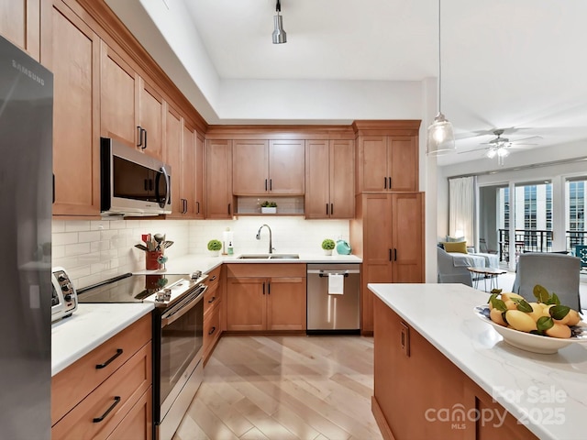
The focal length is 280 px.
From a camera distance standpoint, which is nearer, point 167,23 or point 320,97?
point 167,23

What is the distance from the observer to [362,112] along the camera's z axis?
3217 mm

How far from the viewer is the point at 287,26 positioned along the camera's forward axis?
2309 mm

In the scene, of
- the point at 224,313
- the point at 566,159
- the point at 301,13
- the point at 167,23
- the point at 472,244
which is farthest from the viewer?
the point at 472,244

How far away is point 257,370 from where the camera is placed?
2459 mm

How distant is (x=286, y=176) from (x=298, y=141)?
0.46 meters

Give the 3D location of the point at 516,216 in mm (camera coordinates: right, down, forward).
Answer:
(5212, -75, 6426)

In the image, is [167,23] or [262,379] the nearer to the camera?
[167,23]

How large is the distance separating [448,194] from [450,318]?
7281 millimetres

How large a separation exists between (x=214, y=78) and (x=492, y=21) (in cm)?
256

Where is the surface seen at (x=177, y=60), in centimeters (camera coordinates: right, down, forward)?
(-85, -116, 201)

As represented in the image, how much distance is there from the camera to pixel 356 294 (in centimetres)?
318

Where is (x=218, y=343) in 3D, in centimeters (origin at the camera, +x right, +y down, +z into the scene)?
(-81, 134, 300)

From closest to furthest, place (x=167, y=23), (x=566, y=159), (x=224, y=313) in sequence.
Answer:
1. (x=167, y=23)
2. (x=224, y=313)
3. (x=566, y=159)

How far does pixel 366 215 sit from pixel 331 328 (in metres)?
1.37

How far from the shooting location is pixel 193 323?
2041 mm

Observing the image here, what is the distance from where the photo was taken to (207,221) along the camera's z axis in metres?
3.72

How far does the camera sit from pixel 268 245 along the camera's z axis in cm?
375

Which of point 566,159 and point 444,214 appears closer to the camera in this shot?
point 566,159

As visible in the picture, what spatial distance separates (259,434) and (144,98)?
2426mm

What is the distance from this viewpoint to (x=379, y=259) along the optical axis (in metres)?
3.21

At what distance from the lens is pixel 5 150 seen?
574mm

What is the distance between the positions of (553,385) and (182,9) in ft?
9.10
